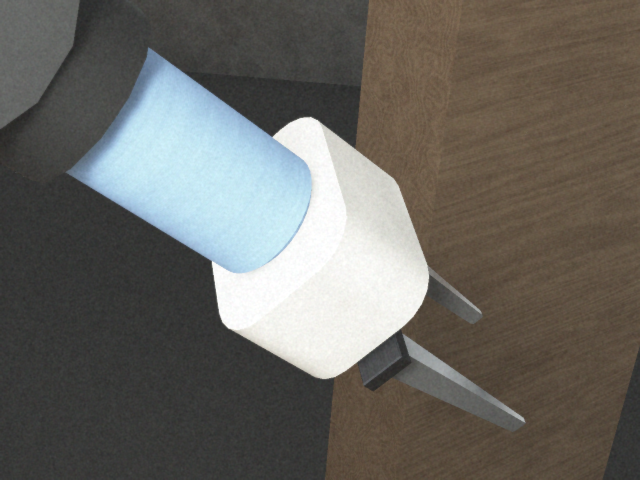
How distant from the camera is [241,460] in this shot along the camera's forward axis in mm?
1826

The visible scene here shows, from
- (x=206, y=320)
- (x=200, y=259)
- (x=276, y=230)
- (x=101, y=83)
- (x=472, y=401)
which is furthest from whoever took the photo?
(x=200, y=259)

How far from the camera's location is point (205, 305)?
220.0 cm

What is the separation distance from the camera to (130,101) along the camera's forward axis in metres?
0.309

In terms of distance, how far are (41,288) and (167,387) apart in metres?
0.415

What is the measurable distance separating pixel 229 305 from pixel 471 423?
105.2cm

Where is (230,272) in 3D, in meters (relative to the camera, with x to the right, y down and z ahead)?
(-0.031, 0.011, 0.371)

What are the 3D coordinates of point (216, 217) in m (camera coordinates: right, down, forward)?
(-0.032, -0.007, 0.336)

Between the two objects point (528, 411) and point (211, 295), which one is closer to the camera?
point (528, 411)

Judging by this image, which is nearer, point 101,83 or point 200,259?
point 101,83

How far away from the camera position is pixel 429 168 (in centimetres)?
111.4

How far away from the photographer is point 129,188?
0.324 m

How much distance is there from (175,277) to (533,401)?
104.3 centimetres

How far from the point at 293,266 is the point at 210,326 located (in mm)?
1814

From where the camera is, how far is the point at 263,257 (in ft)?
1.150

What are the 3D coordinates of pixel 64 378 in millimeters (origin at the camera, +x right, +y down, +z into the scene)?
(-470, 255, 1977)

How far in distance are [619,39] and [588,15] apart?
0.068 m

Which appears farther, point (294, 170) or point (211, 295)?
point (211, 295)

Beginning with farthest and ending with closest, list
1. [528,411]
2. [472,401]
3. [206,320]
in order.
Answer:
[206,320], [528,411], [472,401]

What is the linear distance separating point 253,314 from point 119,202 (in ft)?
0.184

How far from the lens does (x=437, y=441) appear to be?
134.2 centimetres

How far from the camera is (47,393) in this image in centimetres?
193.9

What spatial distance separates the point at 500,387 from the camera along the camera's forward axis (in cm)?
136.5
